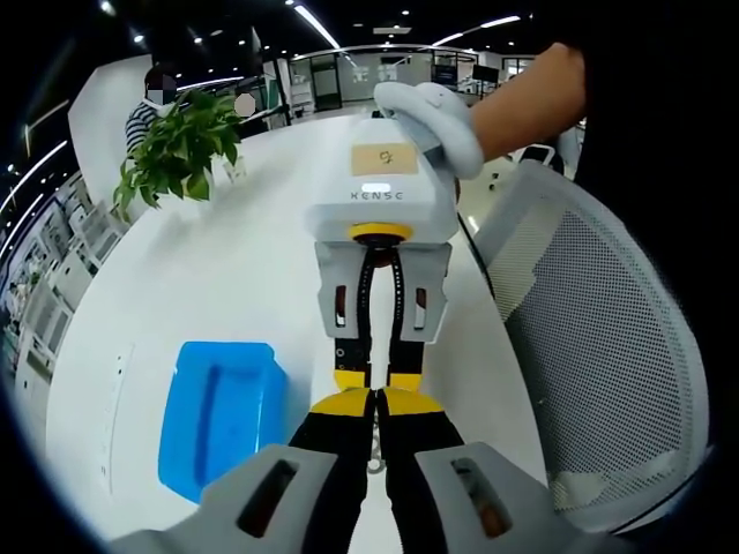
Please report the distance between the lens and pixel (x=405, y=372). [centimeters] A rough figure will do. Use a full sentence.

Pixel (x=405, y=372) has a depth from the camera of 15 cm.

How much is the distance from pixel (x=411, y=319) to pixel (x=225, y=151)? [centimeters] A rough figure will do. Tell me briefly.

Straight-line distance, pixel (x=411, y=319) to pixel (x=225, y=151): 58 cm.

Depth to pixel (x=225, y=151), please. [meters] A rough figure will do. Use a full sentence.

Seen from the camera, pixel (x=225, y=151) lies at a depth of 0.45 m.

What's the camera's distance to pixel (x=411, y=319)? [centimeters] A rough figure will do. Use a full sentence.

In this image, the depth of pixel (x=411, y=319) is roughly 15 cm.

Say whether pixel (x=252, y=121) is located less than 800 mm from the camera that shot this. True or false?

false

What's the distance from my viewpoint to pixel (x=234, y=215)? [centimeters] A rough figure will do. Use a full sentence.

Looking through the camera, pixel (x=234, y=215) is about 49 cm away.

